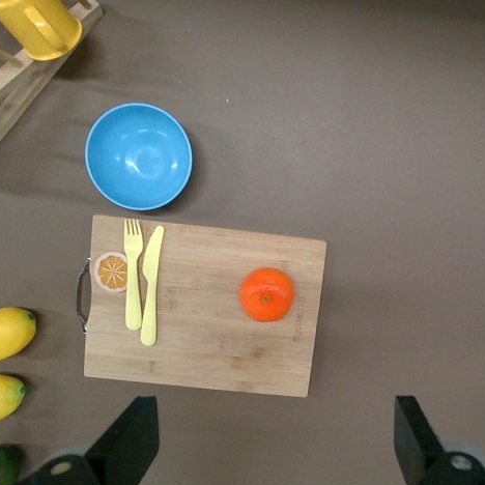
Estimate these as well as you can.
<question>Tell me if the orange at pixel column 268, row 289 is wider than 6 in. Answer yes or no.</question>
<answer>no</answer>
